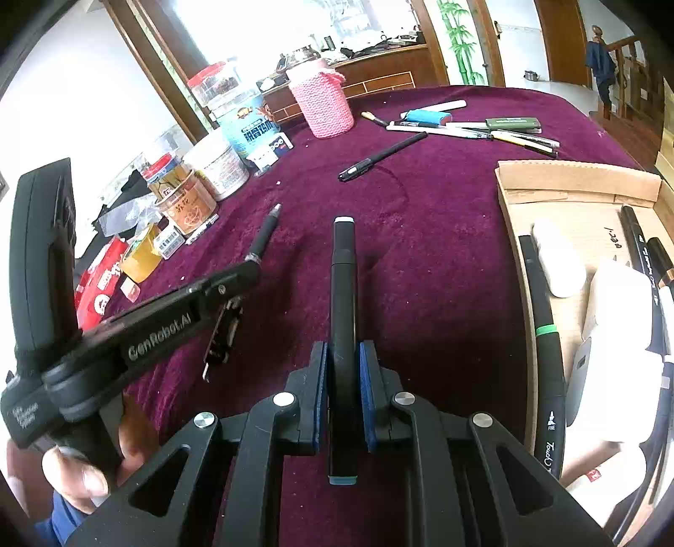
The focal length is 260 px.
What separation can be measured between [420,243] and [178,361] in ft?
0.800

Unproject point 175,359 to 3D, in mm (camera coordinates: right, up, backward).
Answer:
(-162, -75, -213)

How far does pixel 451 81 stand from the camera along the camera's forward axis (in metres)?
0.812

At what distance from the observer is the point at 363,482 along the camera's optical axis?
0.350 ft

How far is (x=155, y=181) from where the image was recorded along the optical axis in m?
0.287

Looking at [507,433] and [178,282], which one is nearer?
[507,433]

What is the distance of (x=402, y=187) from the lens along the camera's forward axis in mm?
239

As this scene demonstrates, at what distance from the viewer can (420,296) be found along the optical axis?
0.537 feet

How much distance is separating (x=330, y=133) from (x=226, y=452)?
44.5 centimetres

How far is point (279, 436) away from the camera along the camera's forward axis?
6.6 centimetres

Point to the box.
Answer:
(577, 177)

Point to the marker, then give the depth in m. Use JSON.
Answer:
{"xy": [343, 274], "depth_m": 0.135}

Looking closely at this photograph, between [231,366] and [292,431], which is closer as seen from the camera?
[292,431]

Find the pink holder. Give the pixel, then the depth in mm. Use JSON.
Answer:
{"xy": [327, 105], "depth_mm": 341}

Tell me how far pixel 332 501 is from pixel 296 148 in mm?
482

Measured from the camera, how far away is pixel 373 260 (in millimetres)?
196

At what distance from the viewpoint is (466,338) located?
0.135 meters

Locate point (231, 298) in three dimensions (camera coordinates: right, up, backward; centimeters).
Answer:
(-6.5, -0.8, -14.8)

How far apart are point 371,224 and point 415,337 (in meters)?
0.114

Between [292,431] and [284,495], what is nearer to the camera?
[292,431]
